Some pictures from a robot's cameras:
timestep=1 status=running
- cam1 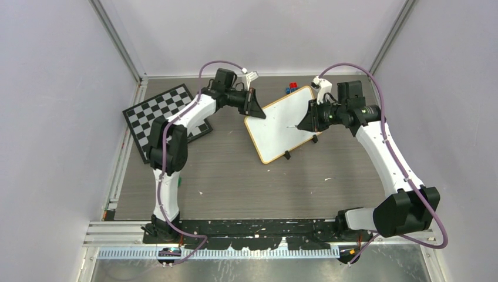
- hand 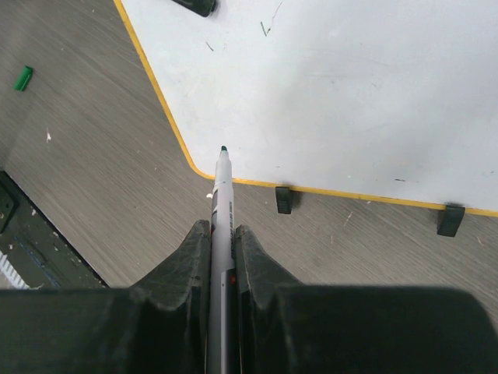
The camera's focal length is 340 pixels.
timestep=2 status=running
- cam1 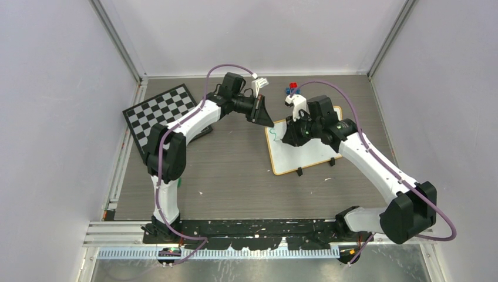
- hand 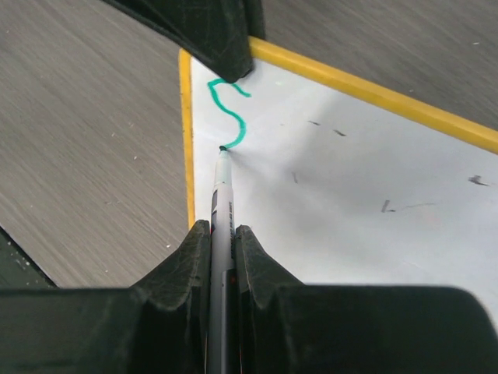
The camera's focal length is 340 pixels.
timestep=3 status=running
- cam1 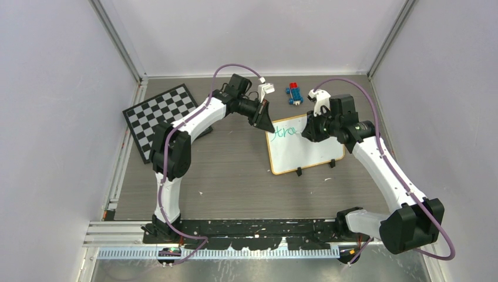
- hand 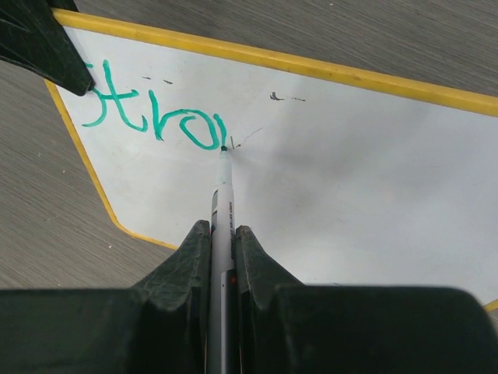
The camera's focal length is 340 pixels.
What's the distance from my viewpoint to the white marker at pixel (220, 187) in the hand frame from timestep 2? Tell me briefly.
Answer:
Looks like 153 mm.
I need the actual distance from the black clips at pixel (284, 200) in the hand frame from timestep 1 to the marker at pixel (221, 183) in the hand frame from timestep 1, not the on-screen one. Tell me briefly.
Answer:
It comes to 178 mm.
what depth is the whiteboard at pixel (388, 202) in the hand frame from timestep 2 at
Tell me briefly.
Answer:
Its depth is about 162 mm.
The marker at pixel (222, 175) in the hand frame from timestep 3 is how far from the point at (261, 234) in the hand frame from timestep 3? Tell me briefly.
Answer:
~93 mm
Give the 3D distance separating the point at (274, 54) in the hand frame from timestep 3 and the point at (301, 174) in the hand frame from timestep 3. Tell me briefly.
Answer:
approx 70 mm
